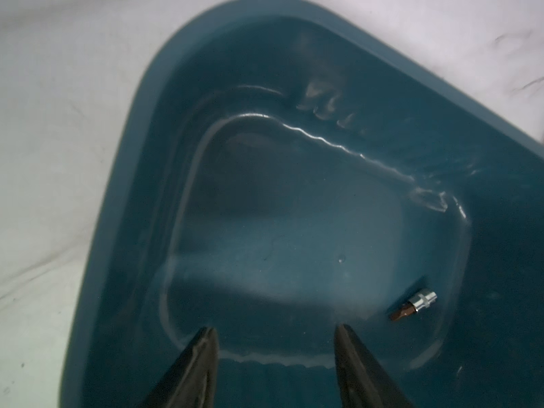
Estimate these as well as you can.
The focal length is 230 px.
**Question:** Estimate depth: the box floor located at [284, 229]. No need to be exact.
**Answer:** 14 centimeters

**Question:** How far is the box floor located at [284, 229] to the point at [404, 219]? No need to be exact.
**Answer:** 9 centimeters

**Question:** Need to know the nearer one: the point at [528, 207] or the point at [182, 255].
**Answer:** the point at [182, 255]

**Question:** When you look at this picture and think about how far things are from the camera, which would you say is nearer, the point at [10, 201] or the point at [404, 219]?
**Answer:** the point at [10, 201]

